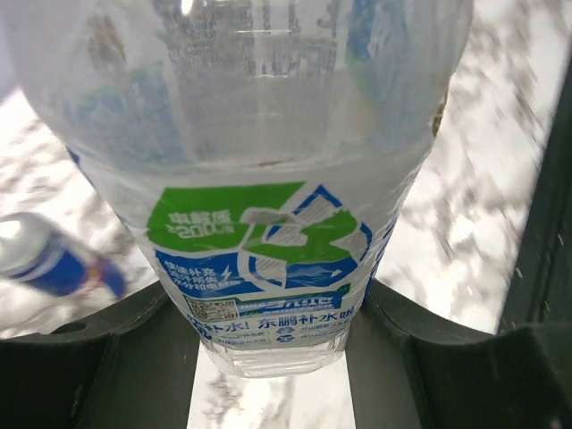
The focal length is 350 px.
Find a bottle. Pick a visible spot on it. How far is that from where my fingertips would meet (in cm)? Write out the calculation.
Where the fingertips would meet: pixel (273, 263), depth ≈ 14.9 cm
Bottle: pixel (42, 258), depth ≈ 25.7 cm
Forward = object depth - fingertip depth = 25.7 - 14.9 = 10.8 cm
Right of the fingertips ≈ -17.6 cm
Down from the fingertips ≈ 1.1 cm
Distance = √(forward² + right² + down²) = √(10.8² + (-17.6)² + 1.1²) = 20.7 cm
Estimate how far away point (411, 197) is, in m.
0.408
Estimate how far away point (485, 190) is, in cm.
40.8
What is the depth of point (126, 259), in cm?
38.9
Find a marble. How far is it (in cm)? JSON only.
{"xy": [459, 227], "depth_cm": 38.9}
